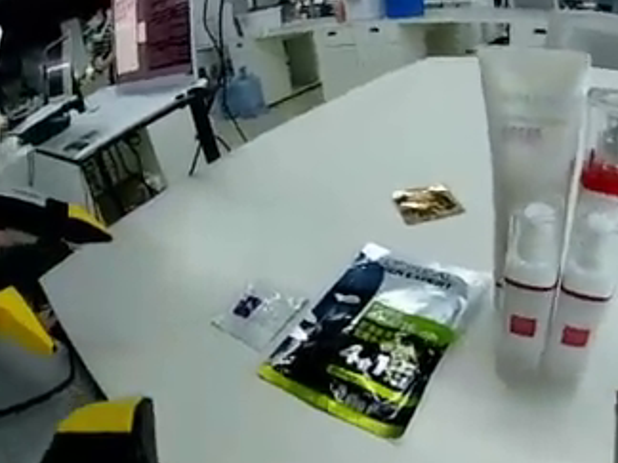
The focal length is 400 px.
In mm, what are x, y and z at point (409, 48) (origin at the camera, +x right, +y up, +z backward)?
(661, 1286, -2532)

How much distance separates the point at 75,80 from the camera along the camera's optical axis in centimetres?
126.0

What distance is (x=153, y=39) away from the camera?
2.155ft

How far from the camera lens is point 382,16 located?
2685 mm

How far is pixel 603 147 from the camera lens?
0.158 meters

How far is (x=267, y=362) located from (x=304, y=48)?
381.9 cm

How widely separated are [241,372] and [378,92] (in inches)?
28.22

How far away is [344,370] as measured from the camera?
0.840 feet

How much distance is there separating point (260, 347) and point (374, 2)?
3001mm

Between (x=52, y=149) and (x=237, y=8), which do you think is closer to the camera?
(x=52, y=149)

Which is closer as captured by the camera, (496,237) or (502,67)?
(502,67)

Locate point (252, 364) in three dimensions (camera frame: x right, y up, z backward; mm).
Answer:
(-44, -98, -285)

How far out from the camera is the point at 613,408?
17.0 centimetres

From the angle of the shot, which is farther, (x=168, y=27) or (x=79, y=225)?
(x=168, y=27)

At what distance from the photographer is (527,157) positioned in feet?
0.616

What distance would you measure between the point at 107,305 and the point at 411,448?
33.8 cm

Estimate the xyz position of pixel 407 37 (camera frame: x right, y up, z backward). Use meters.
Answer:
(0.638, 1.356, -2.489)

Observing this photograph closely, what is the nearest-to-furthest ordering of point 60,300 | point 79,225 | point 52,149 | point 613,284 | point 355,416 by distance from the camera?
point 613,284
point 355,416
point 79,225
point 60,300
point 52,149

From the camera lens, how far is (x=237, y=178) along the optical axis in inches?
23.07

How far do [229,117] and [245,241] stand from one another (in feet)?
10.727

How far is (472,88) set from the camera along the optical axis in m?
0.751

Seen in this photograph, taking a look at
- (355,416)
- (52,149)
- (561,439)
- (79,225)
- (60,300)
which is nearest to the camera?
(561,439)

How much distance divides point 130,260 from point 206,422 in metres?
0.274
